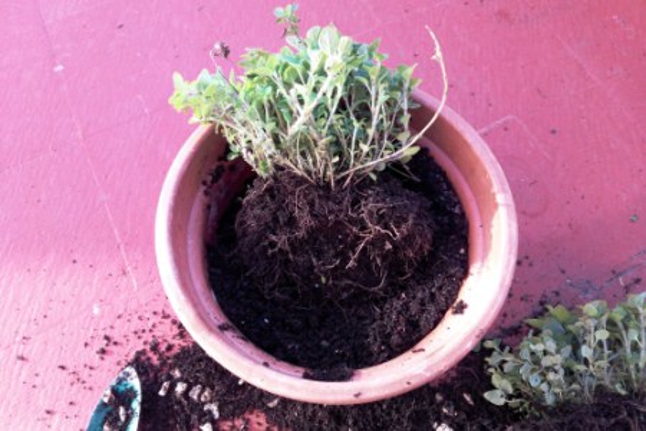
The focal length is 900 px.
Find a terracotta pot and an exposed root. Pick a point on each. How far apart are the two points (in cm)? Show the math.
Terracotta pot: at (371, 379), depth ≈ 60.2 cm
Exposed root: at (330, 236), depth ≈ 64.4 cm
Difference across the image ≈ 9.9 cm
Depth difference = 64.4 - 60.2 = 4.2 cm
Straight-line distance = √(difference across the image² + depth difference²) = √(9.9² + 4.2²) = 10.8 cm
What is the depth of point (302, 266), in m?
0.65
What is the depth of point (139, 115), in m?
0.82
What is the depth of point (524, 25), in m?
0.85
